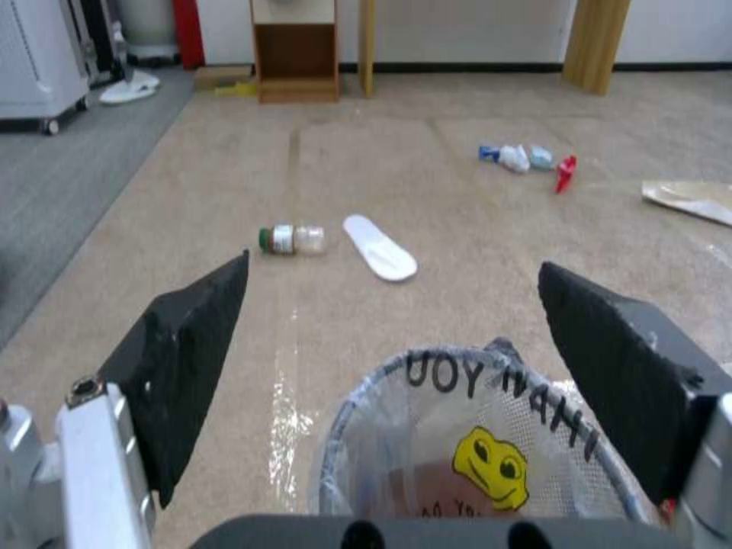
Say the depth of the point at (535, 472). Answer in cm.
Approximately 34.0 cm.

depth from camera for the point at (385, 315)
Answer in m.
Approximately 0.808 m.

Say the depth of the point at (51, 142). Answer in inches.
Approximately 56.9 in.

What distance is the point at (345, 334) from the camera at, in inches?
Approximately 30.3 in.

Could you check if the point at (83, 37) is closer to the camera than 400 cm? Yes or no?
Yes.

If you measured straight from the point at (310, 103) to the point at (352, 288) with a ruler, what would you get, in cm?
Approximately 119.3 cm.

